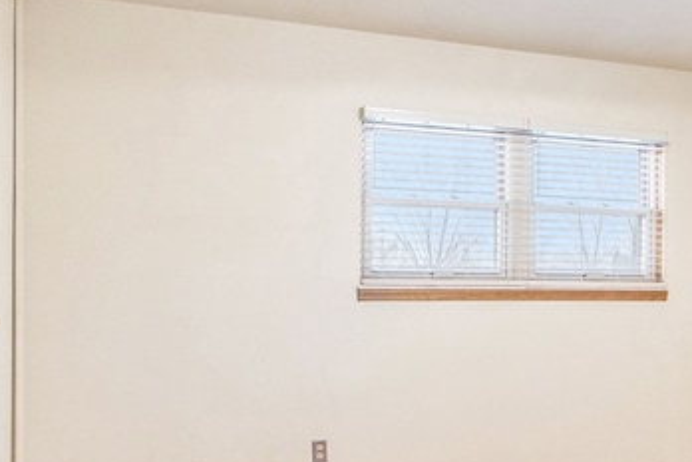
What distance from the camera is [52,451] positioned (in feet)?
8.43

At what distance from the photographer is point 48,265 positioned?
265cm

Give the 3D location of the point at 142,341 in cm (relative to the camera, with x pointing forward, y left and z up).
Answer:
(269, 91, -51)

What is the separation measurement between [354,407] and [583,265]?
1517mm

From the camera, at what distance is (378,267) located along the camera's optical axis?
299cm

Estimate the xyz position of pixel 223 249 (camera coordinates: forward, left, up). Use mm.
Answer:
(2808, 565, -101)

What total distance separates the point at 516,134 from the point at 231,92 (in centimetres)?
149

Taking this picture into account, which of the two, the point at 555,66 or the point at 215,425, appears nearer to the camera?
the point at 215,425

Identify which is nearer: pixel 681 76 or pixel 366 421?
pixel 366 421

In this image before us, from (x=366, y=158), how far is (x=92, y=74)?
1284 mm

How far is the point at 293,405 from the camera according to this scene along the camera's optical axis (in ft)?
9.17

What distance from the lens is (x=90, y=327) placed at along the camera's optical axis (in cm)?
266

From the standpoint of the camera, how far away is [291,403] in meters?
2.79

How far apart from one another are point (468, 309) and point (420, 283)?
0.30m

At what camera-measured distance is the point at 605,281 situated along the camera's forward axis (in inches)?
128

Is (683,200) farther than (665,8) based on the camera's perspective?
Yes

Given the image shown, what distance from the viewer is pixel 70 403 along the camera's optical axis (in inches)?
103

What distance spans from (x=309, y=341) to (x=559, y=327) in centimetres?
138

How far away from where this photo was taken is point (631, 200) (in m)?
3.36

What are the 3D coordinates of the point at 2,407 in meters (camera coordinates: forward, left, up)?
(2.40, 1.37, -0.72)

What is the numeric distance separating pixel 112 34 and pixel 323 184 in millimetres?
1131
